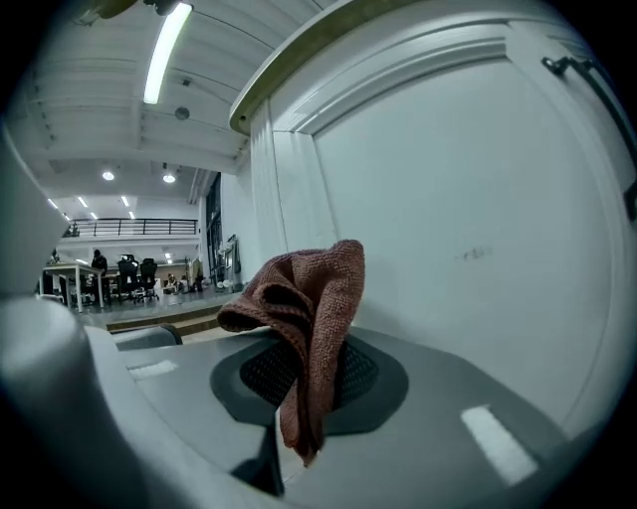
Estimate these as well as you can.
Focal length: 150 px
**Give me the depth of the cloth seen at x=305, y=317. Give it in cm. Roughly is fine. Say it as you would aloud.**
eight centimetres

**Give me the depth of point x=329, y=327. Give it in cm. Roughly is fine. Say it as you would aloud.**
seven centimetres

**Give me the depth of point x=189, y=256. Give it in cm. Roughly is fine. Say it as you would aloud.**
five hundred thirty-three centimetres

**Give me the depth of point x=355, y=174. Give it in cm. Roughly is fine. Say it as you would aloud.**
ten centimetres

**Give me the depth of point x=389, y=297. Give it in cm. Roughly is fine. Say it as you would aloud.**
nine centimetres

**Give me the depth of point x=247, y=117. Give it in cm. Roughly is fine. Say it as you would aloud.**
nineteen centimetres

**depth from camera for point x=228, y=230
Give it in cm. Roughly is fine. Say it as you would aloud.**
three hundred nine centimetres

